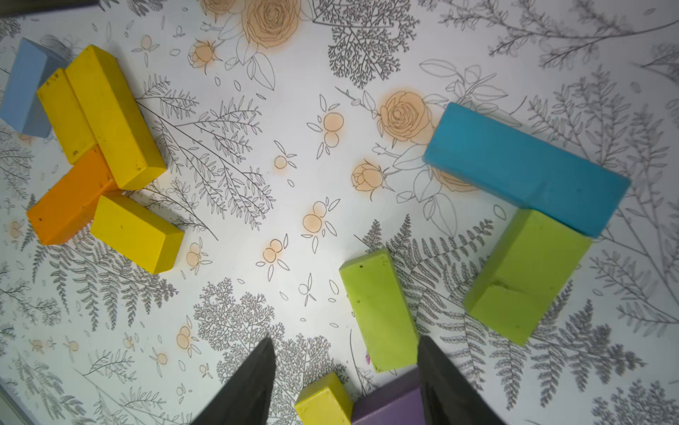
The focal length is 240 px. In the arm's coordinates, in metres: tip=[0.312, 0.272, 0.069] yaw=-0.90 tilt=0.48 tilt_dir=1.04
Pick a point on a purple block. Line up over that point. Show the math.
Purple block: pixel (392, 406)
Where the gripper would land: (357, 308)
Error right in the picture: about 0.021 m
Error up in the picture: about -0.055 m
Picture right, in the arm's axes = (cos(yaw), sin(yaw)) = (cos(-0.90), sin(-0.90)) = (0.622, -0.783)
Picture up, in the arm's axes = (-sin(yaw), cos(yaw)) = (0.783, 0.622)
Move = error right * picture right + error up * picture up = 0.021 * (0.622, -0.783) + (-0.055) * (0.783, 0.622) = (-0.030, -0.051) m
Target = tip + move = (0.312, 0.272) + (-0.030, -0.051) = (0.282, 0.221) m
Length of the move = sqrt((-0.030)^2 + (-0.051)^2) = 0.059 m
Lined up before the move (within 0.02 m)? 0.059 >= 0.02, so no
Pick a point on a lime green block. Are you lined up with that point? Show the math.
Lime green block: pixel (369, 273)
Where the gripper would land: (357, 308)
Error right in the picture: about 0.007 m
Error up in the picture: about 0.019 m
Picture right, in the arm's axes = (cos(yaw), sin(yaw)) = (cos(-0.90), sin(-0.90)) = (0.622, -0.783)
Picture up, in the arm's axes = (-sin(yaw), cos(yaw)) = (0.783, 0.622)
Move = error right * picture right + error up * picture up = 0.007 * (0.622, -0.783) + 0.019 * (0.783, 0.622) = (0.019, 0.006) m
Target = tip + move = (0.312, 0.272) + (0.019, 0.006) = (0.331, 0.278) m
Length of the move = sqrt(0.019^2 + 0.006^2) = 0.01992 m
Lined up (within 0.02 m)? 0.01992 < 0.02, so yes
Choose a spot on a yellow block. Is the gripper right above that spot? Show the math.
Yellow block: pixel (123, 136)
Where the gripper would land: (357, 308)
Error right in the picture: about -0.159 m
Error up in the picture: about 0.098 m
Picture right, in the arm's axes = (cos(yaw), sin(yaw)) = (cos(-0.90), sin(-0.90)) = (0.622, -0.783)
Picture up, in the arm's axes = (-sin(yaw), cos(yaw)) = (0.783, 0.622)
Move = error right * picture right + error up * picture up = -0.159 * (0.622, -0.783) + 0.098 * (0.783, 0.622) = (-0.022, 0.185) m
Target = tip + move = (0.312, 0.272) + (-0.022, 0.185) = (0.290, 0.457) m
Length of the move = sqrt((-0.022)^2 + 0.185^2) = 0.186 m
Lined up (within 0.02 m)? 0.186 >= 0.02, so no
